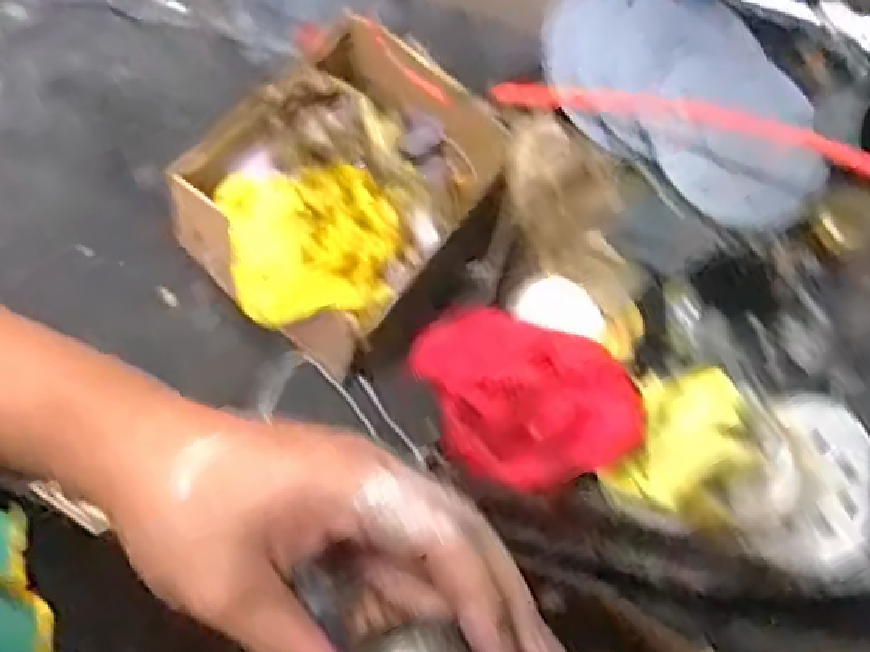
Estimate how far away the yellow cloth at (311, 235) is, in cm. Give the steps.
Endpoints: (229, 245), (407, 245)
True size ≈ 24.8 cm
Size in pixels = 407 - 229 = 178 px
Focal length ≈ 920 px
Depth = focal length × true size / size in pixels = 920 × 24.8 / 178 = 128.2 cm
